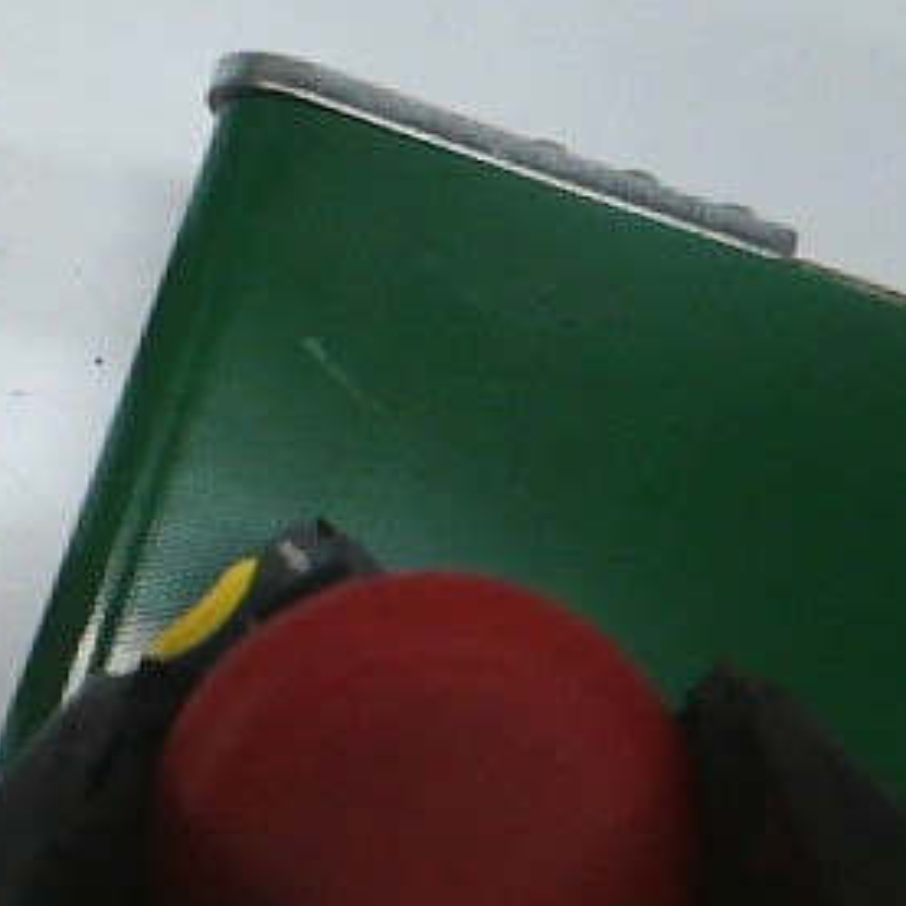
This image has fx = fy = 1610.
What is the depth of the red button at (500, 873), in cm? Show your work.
Real size ≈ 3.5 cm
Edge pixels: (155, 873), (691, 873)
Size in the image = 691 - 155 = 536 px
Distance from the camera = focal length · real size / size in the image = 1610 · 3.5 / 536 = 10.5 cm
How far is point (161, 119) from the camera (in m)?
0.28
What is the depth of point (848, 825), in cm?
9.0
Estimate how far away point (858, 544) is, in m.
0.21
